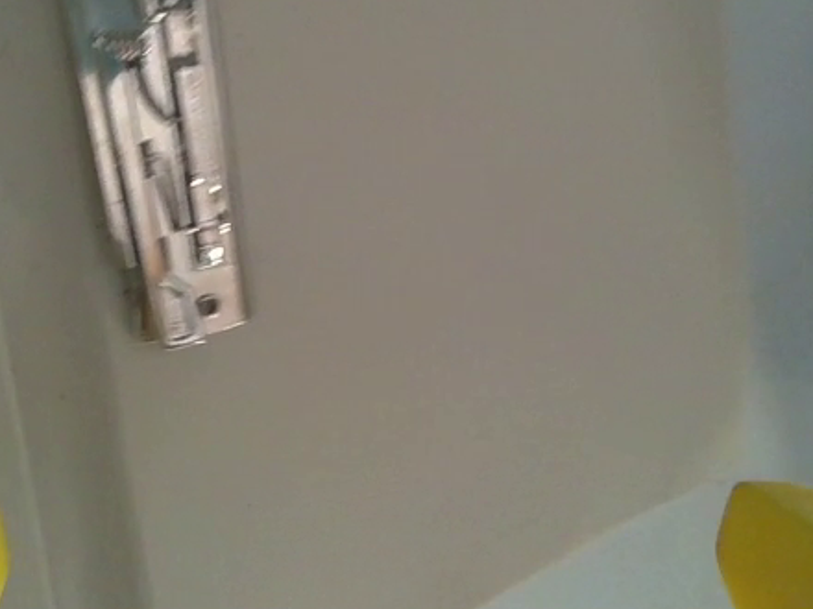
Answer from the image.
Which way would a fan aimed from the folder at column 496, row 178 at the small metal clip at column 156, row 124 push the air, right or left as seen by the camera? Answer: left
In a horizontally flipped copy of this image, which side of the folder at column 496, row 178 would the small metal clip at column 156, row 124 be on, right or left? Answer: right
